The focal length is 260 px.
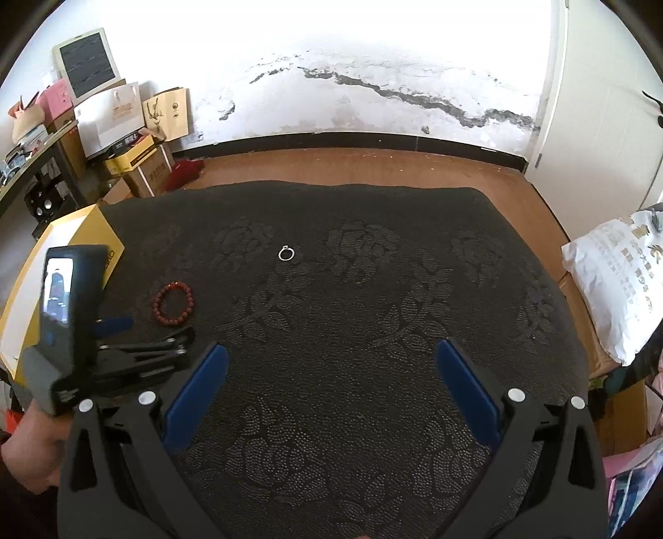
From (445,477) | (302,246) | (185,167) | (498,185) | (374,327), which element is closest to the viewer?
(445,477)

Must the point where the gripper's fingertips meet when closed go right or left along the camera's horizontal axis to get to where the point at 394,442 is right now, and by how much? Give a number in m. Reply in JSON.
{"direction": "right", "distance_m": 0.051}

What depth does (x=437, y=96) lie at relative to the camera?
1086mm

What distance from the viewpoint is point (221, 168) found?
1.375m

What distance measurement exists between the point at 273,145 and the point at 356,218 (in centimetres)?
137.1

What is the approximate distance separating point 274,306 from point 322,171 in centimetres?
114.0

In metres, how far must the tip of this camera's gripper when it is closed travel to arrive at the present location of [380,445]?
0.125

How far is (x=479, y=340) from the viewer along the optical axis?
0.226m

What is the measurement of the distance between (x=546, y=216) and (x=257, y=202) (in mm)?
1481

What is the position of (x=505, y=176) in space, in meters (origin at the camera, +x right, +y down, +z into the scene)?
(1.080, -0.602, 1.246)

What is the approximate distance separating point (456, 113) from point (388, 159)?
53.0 centimetres

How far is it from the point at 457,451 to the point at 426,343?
0.113m

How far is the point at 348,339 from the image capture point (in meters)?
0.239

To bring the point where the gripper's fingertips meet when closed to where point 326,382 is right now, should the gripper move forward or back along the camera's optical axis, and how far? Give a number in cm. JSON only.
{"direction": "forward", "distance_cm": 8.4}

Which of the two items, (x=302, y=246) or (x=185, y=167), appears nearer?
(x=302, y=246)

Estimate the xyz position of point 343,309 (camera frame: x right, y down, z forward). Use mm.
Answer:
(10, 38, 260)

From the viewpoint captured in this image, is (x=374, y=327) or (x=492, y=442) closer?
(x=492, y=442)

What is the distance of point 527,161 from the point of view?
3.922 feet

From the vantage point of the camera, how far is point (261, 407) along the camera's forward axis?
0.199 metres

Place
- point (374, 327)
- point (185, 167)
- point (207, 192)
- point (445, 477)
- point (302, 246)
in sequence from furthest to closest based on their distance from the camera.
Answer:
point (185, 167), point (207, 192), point (302, 246), point (374, 327), point (445, 477)

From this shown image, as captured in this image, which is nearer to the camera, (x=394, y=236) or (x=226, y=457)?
(x=226, y=457)

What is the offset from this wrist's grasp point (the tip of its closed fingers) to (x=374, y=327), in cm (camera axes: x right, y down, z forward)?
(4.0, 1.9, 11.6)

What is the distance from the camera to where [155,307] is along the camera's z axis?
263 millimetres

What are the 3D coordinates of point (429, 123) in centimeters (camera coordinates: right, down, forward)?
(56.0, -86.9, 122.4)

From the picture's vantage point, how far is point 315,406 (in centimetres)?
20.0

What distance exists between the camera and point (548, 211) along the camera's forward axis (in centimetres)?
105.5

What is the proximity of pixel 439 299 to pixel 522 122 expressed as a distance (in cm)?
163.9
